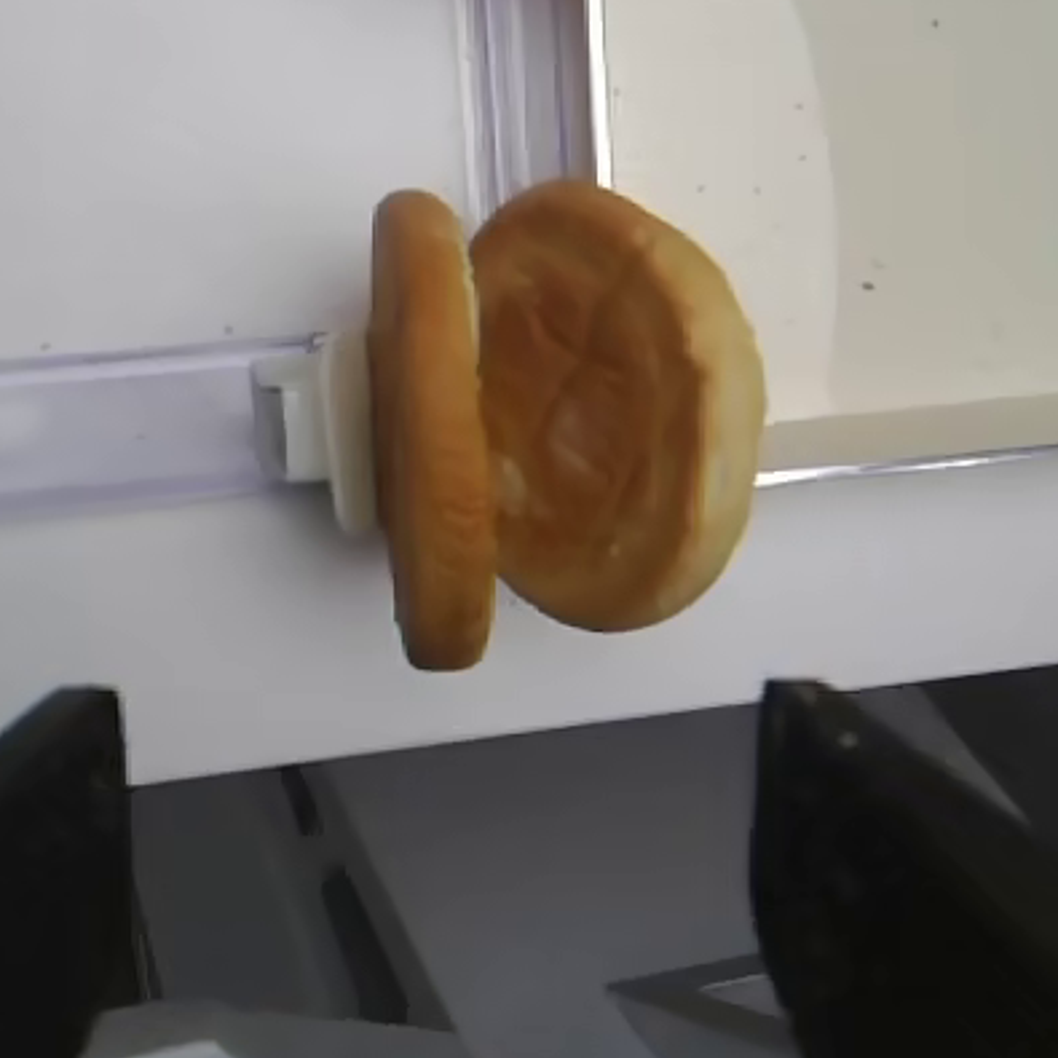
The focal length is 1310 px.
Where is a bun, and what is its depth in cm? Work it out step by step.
Pixel: (620, 354)
Edges: (608, 190), (640, 625)
Apparent size = √((640 − 608)² + (625 − 190)²) = 436 px
Physical size ≈ 8.2 cm
Depth = focal length × physical size ÷ apparent size = 1310 × 8.2 ÷ 436 = 24.6 cm
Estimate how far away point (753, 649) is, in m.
0.328
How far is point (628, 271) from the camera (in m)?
0.236
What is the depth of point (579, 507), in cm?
25.7
